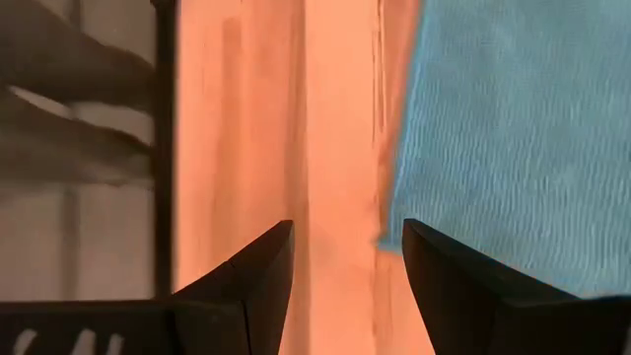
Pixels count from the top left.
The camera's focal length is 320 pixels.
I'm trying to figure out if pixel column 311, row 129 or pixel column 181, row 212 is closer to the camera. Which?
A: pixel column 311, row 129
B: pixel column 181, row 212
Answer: A
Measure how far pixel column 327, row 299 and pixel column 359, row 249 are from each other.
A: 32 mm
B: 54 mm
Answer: A
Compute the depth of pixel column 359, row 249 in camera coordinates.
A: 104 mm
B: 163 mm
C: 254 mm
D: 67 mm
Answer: B
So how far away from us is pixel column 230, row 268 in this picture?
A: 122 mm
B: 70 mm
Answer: B
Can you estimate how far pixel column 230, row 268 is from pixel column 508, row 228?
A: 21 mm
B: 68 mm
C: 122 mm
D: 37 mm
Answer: C
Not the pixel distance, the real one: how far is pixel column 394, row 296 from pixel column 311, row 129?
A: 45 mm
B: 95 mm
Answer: B
